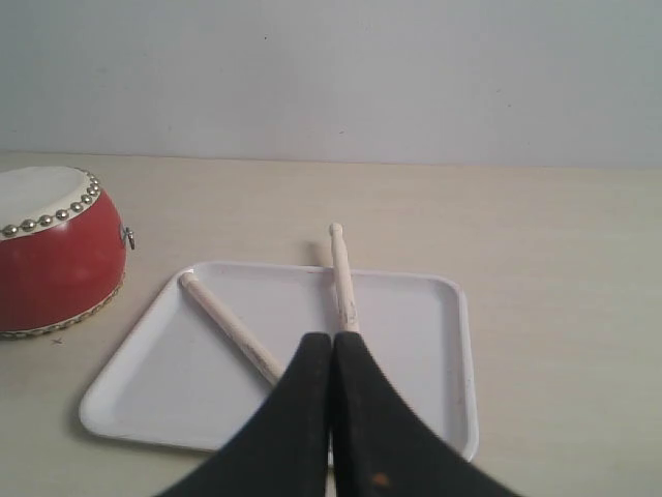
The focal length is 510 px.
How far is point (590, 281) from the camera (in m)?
0.443
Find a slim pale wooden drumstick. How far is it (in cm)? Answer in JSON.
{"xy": [217, 310], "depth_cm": 42.9}
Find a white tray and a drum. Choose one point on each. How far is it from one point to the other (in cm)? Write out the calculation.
White tray: pixel (178, 387), depth ≈ 36.5 cm
Drum: pixel (65, 238), depth ≈ 36.7 cm
Offset in the image plane ≈ 13.3 cm
Depth offset = 36.7 − 36.5 = 0.2 cm
Total distance = √(offset in the image plane² + depth offset²) = √(13.3² + 0.2²) = 13.3 cm
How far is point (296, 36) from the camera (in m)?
0.602
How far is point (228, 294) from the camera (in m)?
0.451
